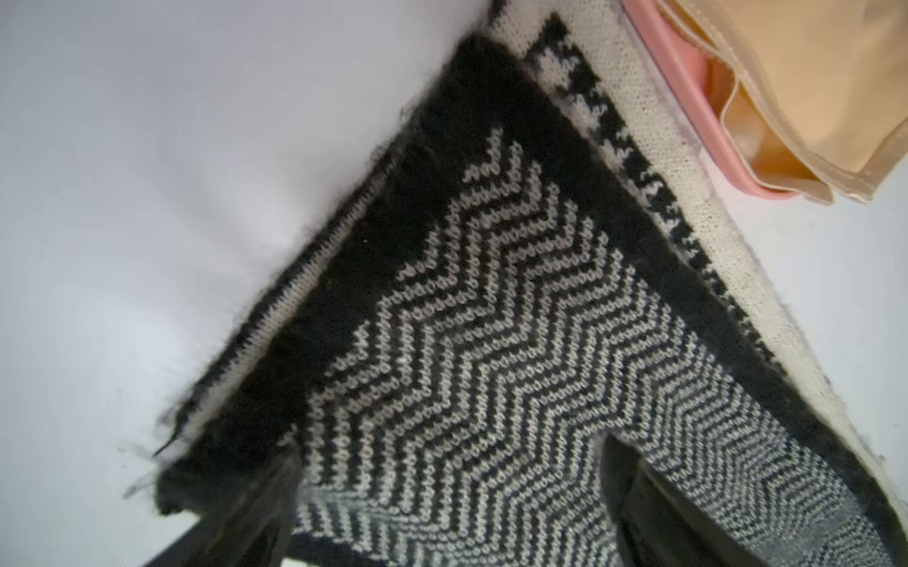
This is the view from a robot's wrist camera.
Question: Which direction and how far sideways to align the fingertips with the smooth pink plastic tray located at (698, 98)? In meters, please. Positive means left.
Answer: -0.095

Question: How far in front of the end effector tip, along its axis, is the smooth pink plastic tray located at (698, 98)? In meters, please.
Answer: 0.076

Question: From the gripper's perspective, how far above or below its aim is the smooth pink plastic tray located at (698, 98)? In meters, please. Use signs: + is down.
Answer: -0.091

